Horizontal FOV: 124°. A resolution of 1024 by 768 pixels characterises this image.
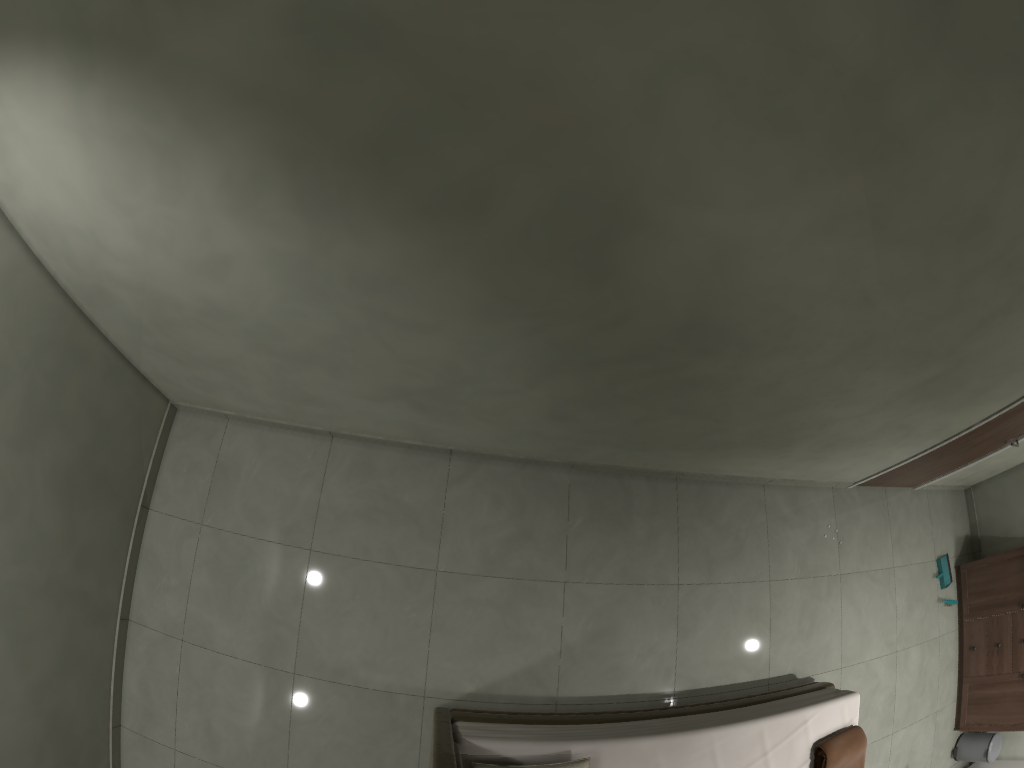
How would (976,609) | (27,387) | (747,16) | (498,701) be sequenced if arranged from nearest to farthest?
(747,16), (27,387), (498,701), (976,609)

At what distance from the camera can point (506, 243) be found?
992mm

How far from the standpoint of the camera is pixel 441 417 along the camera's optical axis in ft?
6.228

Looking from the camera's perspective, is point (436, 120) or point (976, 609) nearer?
point (436, 120)

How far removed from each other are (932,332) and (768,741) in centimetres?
174.9

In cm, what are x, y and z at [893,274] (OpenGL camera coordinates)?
(95.3, 27.3, -89.0)

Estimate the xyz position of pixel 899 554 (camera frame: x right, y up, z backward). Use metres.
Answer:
(2.705, -1.190, -2.368)

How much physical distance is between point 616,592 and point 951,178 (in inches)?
82.66

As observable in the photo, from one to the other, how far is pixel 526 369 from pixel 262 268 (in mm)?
842

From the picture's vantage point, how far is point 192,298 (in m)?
1.229

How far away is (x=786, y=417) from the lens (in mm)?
1663

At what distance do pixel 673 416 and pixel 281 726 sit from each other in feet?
7.180

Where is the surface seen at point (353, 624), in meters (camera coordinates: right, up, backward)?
(-0.711, -1.078, -1.851)

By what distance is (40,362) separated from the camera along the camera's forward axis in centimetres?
109.9

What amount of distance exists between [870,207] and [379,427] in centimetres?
197.3

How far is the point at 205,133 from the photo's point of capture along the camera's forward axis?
27.98 inches

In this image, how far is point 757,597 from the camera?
7.064 feet

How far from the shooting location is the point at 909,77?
0.469 m

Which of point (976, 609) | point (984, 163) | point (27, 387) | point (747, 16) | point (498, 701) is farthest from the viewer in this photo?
point (976, 609)

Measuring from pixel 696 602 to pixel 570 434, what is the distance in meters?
1.151

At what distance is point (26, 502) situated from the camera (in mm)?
1026

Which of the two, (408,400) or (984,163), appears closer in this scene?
(984,163)
